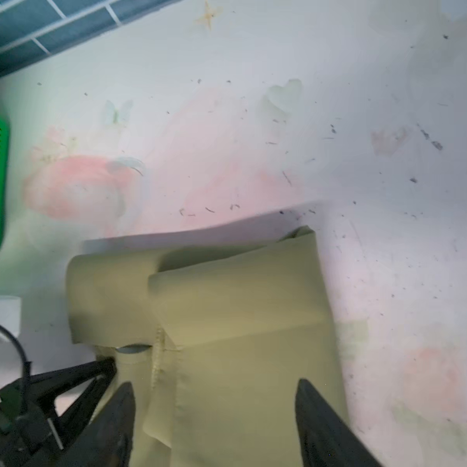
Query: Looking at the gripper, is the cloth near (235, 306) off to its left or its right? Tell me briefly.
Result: Right for the cloth near (235, 306).
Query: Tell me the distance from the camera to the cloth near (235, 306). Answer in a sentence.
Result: It's 20.6 cm away.
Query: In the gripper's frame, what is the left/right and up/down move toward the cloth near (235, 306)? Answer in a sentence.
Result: Shift 2.1 cm right and 4.7 cm down.
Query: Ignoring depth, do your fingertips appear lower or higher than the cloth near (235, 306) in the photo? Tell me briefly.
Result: The fingertips are lower in the photo.
